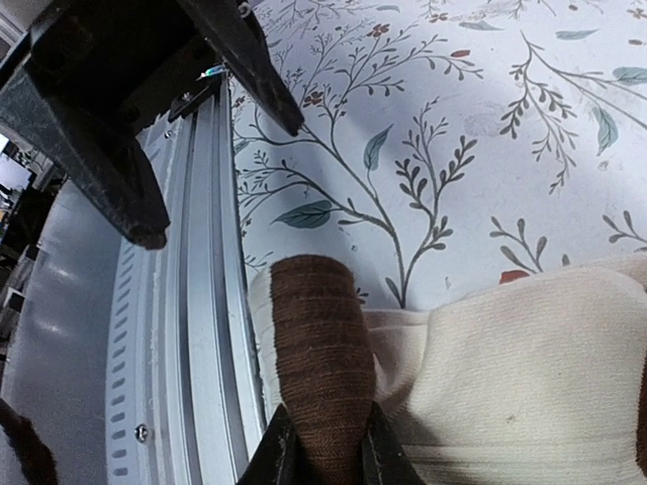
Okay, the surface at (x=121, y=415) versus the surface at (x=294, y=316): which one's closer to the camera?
the surface at (x=294, y=316)

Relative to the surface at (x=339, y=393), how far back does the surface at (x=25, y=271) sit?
40.5cm

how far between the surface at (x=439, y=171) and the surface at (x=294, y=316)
8.6cm

